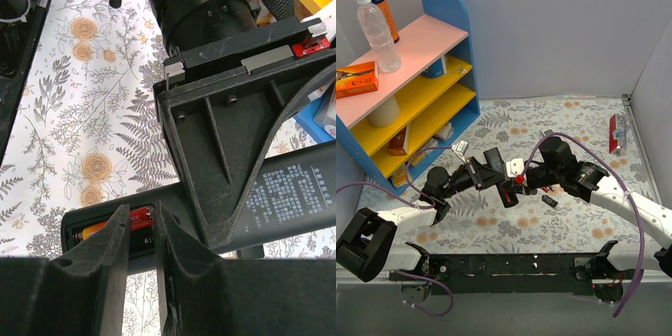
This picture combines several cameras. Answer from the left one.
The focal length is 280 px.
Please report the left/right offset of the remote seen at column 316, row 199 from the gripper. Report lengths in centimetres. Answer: Right by 9.3 centimetres
